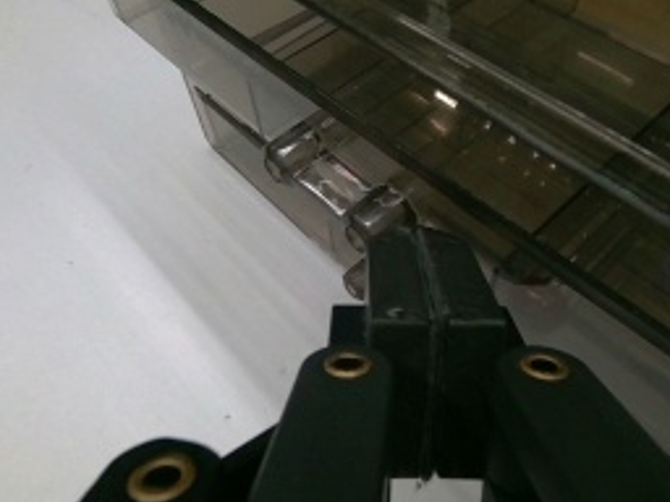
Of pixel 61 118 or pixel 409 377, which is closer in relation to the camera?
pixel 409 377

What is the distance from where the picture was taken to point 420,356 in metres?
0.08

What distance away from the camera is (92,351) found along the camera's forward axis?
196 mm

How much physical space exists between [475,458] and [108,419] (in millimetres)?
138

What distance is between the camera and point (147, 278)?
0.21 metres

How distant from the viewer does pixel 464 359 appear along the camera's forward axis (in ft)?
0.25

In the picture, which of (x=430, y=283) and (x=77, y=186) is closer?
(x=430, y=283)

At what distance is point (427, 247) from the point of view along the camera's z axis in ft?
0.31

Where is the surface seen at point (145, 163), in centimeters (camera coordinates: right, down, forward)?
(-8.0, -3.7, 24.2)

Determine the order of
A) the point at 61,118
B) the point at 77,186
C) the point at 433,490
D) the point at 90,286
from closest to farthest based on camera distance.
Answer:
the point at 433,490 → the point at 90,286 → the point at 77,186 → the point at 61,118

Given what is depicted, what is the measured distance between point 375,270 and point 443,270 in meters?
0.01

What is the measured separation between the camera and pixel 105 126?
257 millimetres

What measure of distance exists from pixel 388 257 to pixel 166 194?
15.9cm

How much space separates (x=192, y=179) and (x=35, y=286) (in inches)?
2.78

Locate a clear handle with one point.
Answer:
(325,179)

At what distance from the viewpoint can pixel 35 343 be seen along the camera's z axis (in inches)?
7.87

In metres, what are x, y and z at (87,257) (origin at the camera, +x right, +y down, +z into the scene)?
(-0.093, 0.002, 0.218)

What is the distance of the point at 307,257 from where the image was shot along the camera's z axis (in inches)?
8.16
